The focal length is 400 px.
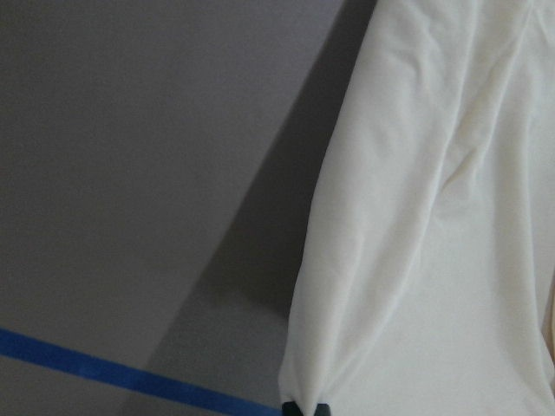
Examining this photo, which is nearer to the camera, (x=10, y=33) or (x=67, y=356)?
(x=10, y=33)

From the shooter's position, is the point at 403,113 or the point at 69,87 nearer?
the point at 69,87

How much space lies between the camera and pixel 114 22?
0.478 feet

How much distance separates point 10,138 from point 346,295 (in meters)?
0.138

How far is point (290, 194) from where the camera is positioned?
0.190 metres

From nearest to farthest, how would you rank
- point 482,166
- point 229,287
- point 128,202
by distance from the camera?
point 128,202, point 229,287, point 482,166

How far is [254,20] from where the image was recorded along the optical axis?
0.166m

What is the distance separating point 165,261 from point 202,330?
0.127ft

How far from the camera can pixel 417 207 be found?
19.7cm

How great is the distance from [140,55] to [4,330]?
11.7 cm

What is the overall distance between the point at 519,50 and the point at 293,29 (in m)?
0.142

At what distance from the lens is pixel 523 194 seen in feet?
0.810

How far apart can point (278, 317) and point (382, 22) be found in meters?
0.150

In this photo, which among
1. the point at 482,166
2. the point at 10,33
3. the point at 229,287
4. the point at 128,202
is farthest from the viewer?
the point at 482,166

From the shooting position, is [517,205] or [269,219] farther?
[517,205]

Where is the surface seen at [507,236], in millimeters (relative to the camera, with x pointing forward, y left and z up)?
(251, -143, -16)

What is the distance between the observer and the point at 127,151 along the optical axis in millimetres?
157

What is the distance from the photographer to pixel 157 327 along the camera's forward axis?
176 mm

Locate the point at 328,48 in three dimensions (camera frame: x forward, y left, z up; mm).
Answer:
(182, -23, 73)

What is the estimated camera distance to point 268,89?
0.175 meters

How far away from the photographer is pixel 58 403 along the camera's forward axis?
0.166 meters

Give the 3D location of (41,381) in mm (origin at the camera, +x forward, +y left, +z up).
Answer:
(162, 95, -69)
